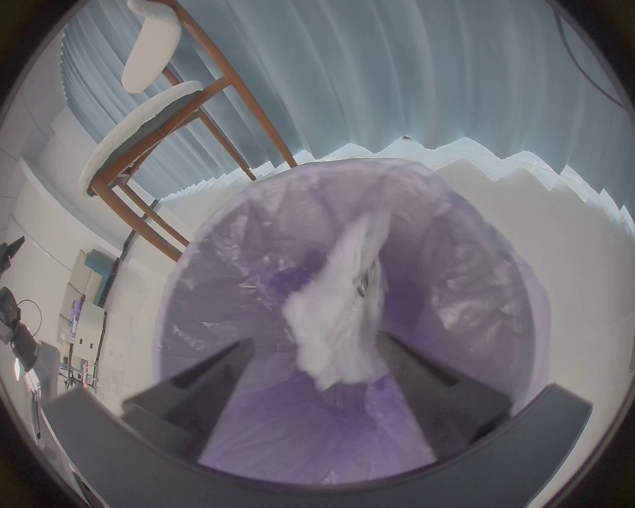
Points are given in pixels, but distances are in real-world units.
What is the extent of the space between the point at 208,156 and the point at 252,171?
0.335 metres

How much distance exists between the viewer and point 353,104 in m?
0.391

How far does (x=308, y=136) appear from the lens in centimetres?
49.6

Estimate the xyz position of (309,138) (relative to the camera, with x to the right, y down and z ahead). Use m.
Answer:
(-0.024, -0.381, 0.501)

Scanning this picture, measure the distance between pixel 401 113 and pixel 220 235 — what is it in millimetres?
532

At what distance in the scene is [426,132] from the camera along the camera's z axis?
0.356 m

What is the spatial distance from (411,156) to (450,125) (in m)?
0.145

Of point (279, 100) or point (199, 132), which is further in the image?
point (199, 132)

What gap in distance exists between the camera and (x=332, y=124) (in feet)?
1.561

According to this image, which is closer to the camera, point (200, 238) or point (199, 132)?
point (200, 238)

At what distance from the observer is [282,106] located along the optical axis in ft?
1.564

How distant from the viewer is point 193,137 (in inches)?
26.91

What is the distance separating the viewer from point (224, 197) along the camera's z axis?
796 millimetres

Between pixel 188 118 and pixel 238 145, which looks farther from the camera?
pixel 238 145

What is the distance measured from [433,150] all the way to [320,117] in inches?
14.17

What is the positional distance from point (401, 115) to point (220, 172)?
97.6 cm

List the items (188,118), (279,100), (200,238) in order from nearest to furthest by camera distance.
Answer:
(200,238) < (188,118) < (279,100)

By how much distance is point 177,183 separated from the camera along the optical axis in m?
1.192

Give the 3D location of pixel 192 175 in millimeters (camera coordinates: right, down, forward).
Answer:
(-895, -567, 1001)

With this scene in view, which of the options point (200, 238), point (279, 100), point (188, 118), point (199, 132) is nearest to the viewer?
point (200, 238)

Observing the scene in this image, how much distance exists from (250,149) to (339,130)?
0.400 m

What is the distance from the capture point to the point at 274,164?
26.67 inches

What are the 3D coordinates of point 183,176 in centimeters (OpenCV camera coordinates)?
(-103.1, -60.4, 104.8)
